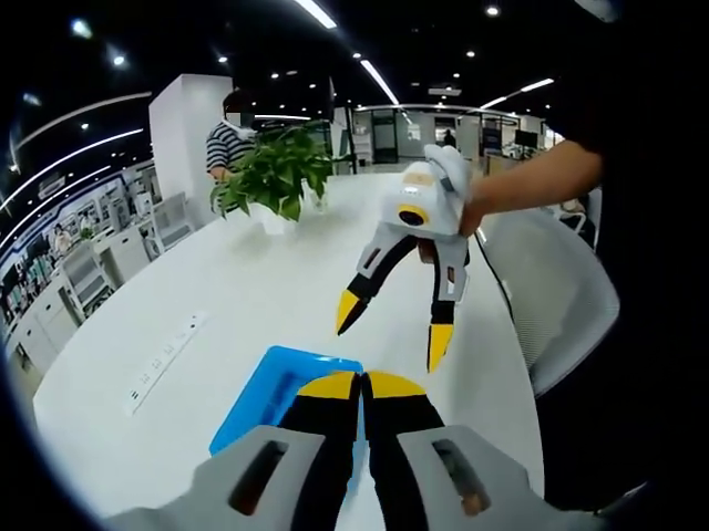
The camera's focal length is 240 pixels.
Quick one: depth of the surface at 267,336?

~0.36 m

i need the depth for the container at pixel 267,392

~0.25 m

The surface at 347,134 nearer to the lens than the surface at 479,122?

Yes

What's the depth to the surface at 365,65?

~3.11 m

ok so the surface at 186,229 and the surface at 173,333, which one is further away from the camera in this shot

The surface at 186,229

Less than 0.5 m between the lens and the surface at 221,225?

No

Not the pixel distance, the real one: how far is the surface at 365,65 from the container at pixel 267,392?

~4.77 m

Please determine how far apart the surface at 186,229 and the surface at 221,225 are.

~1.61 m

